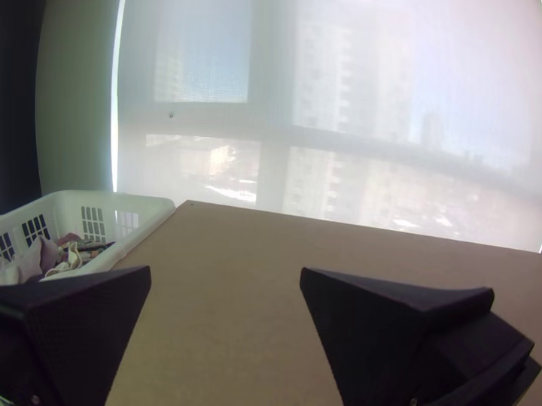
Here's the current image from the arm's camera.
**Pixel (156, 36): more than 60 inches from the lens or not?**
no

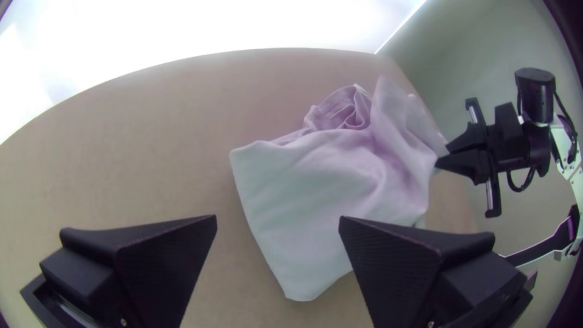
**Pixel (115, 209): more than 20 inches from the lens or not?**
no

